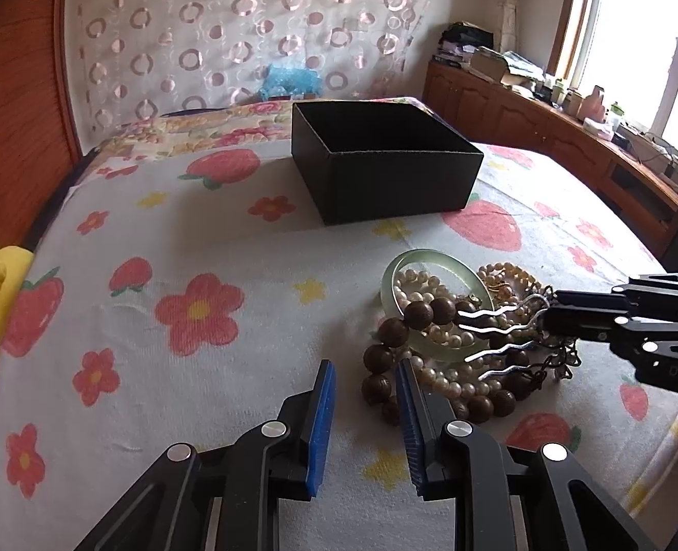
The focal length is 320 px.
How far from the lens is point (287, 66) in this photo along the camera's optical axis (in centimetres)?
169.9

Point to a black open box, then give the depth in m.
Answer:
(385, 161), 0.198 m

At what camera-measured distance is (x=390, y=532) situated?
9.5cm

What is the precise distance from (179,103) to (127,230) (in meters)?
1.96

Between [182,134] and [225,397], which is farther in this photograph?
[182,134]

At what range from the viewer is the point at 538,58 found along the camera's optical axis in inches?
53.28

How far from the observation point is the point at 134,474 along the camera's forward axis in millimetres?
99

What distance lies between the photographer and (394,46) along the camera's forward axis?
169.9 centimetres

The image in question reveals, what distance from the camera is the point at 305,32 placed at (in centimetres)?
155.2

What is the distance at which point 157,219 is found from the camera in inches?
8.81

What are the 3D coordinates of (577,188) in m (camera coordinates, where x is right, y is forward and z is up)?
(0.341, 0.349, 0.134)

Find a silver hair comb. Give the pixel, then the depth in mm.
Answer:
(500, 336), 148 mm

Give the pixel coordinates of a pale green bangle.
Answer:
[409,270]

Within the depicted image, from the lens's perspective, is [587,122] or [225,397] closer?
[225,397]

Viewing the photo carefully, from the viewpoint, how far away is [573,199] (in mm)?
319

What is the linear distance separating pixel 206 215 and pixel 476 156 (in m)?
0.21

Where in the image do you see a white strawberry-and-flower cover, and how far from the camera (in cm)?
(187, 249), 20.2 cm

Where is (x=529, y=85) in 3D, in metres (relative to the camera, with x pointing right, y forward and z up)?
(1.048, 1.315, 1.111)

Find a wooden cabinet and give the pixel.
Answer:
(546, 121)

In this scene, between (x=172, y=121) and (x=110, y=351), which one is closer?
(x=110, y=351)

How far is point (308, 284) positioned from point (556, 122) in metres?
1.53

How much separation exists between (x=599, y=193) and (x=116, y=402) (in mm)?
1528
